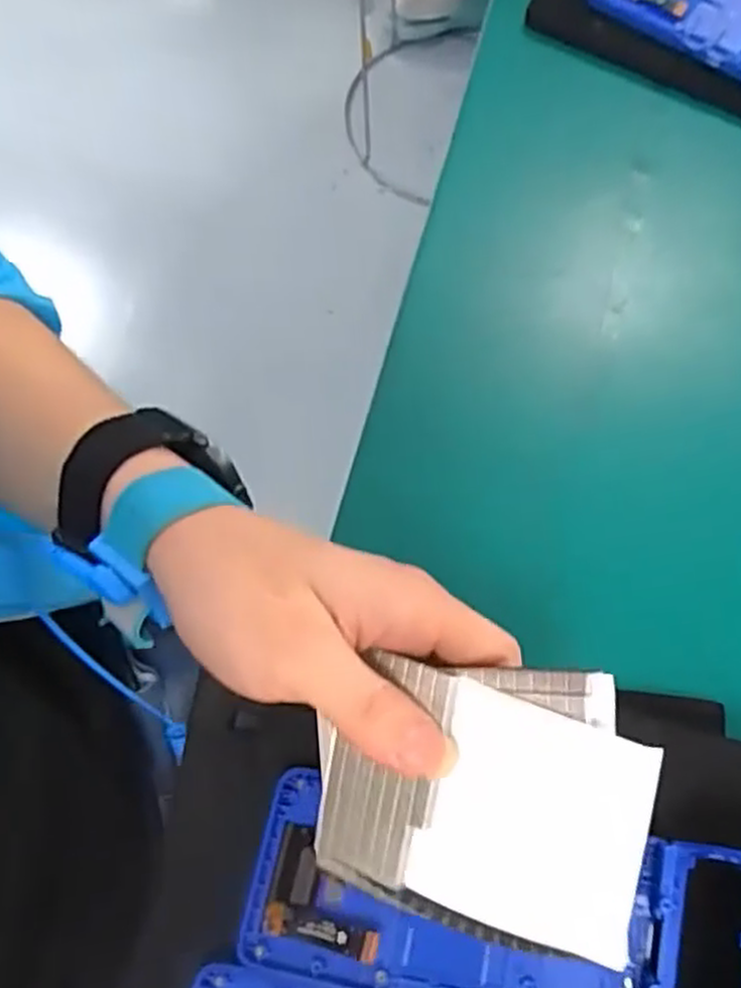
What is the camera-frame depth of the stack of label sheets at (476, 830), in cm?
25.3
